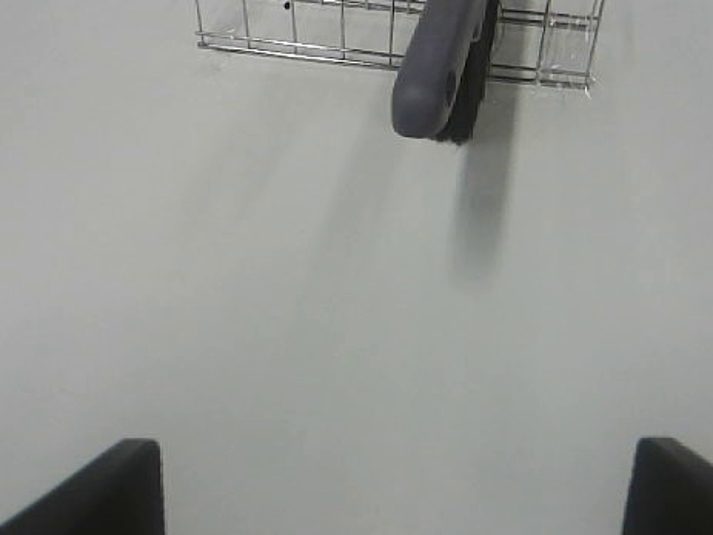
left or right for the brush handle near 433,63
right
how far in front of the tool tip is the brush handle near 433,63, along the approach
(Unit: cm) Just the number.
27.4
